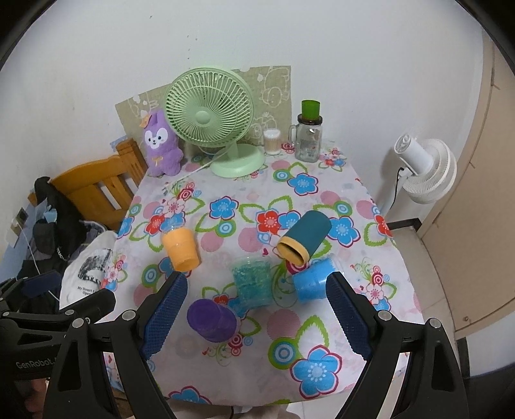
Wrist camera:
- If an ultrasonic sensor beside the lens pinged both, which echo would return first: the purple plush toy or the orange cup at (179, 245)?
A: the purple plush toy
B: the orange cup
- B
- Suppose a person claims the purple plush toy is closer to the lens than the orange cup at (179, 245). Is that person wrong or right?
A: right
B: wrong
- B
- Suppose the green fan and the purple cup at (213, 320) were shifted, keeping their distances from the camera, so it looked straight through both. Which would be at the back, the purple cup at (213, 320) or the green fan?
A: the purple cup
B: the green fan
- B
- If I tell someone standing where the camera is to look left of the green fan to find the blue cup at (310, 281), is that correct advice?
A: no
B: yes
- A
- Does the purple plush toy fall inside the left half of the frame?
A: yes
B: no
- A
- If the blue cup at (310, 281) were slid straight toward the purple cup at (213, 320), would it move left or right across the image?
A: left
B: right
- A
